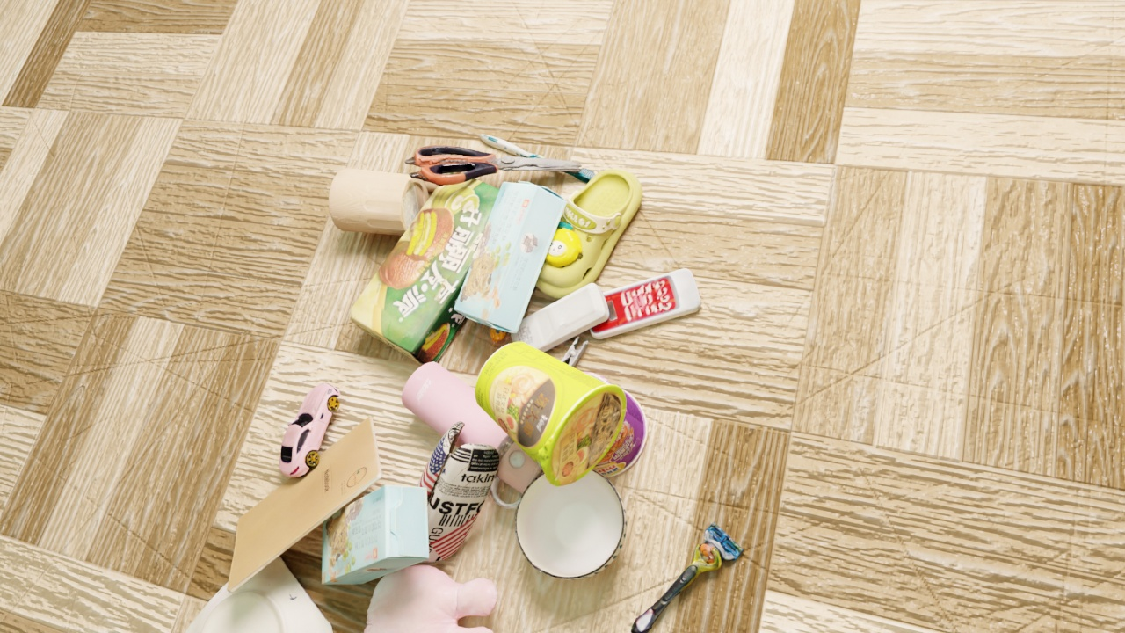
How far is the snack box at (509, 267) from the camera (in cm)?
96.0
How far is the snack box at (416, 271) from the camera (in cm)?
102.3
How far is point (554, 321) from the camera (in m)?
0.951
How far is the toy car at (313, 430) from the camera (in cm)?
99.4
